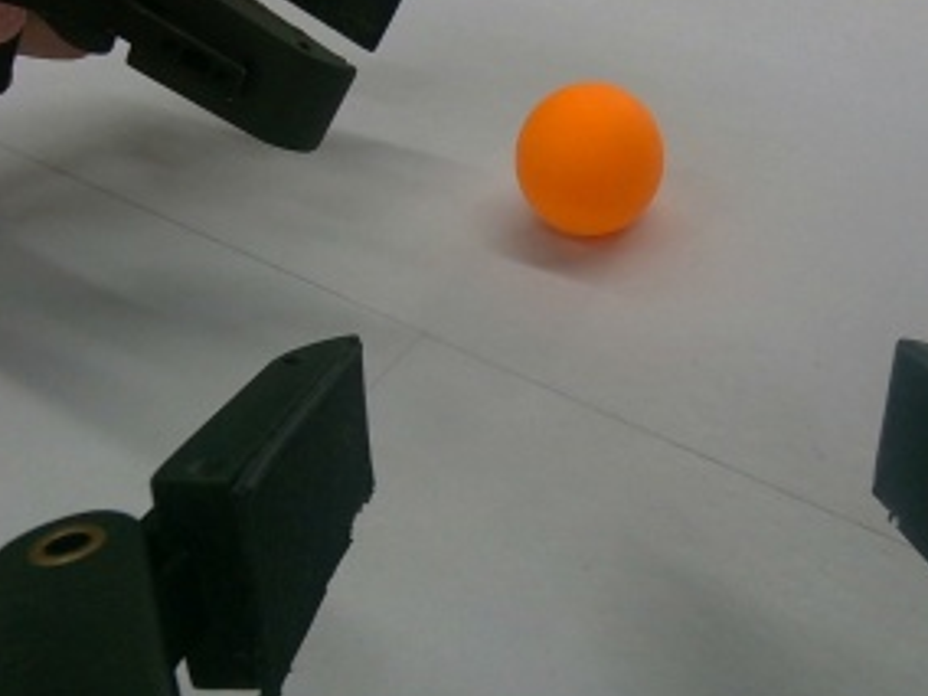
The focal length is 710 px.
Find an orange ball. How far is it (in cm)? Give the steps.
Pixel: (589, 145)
Edge pixels: (589, 83), (589, 236)
Size in pixels = 236 - 83 = 153 px
Actual size: about 3.9 cm
Distance = focal length * actual size / size in pixels = 710 * 3.9 / 153 = 18.1 cm
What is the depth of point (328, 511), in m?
0.082
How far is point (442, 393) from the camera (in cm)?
16.5
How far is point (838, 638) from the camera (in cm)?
12.4
